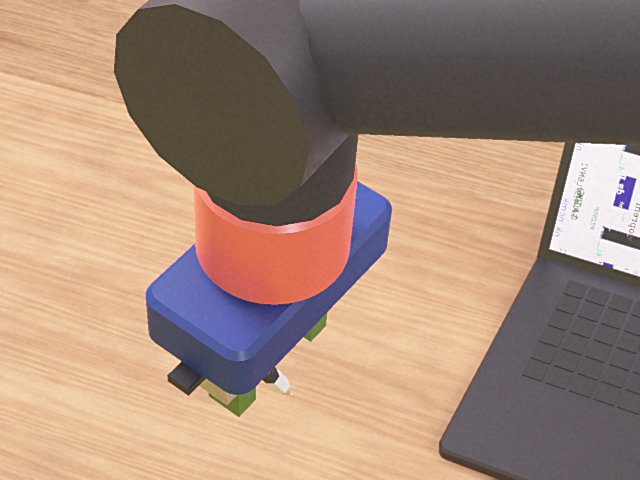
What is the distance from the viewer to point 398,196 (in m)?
1.213

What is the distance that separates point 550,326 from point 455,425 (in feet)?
0.417

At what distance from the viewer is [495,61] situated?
43.0 centimetres

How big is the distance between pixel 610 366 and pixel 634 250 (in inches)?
4.25

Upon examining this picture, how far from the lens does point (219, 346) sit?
1.917ft

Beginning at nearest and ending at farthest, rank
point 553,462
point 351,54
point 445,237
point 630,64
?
1. point 630,64
2. point 351,54
3. point 553,462
4. point 445,237

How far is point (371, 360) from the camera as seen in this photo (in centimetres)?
107.7

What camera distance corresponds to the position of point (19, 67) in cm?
267.3

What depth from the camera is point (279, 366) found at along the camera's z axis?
3.529 ft

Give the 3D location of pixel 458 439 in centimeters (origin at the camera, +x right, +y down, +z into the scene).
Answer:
(10.2, 14.7, 100.4)

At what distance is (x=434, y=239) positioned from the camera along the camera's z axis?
46.17 inches

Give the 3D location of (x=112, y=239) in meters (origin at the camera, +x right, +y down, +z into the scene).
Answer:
(-0.181, 0.000, 1.186)

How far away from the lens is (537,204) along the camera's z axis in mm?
2344

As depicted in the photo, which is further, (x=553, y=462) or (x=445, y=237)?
(x=445, y=237)

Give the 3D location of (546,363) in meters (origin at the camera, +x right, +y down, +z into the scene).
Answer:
(0.175, 0.096, 1.053)

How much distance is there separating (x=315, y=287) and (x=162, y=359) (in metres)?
0.511

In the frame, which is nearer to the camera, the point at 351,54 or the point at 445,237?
the point at 351,54

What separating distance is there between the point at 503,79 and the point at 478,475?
60.8 centimetres

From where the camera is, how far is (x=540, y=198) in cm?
235.5

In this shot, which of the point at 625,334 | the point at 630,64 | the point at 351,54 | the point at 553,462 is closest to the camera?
the point at 630,64

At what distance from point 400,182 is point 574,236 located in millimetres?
180

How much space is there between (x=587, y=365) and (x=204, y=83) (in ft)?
2.081
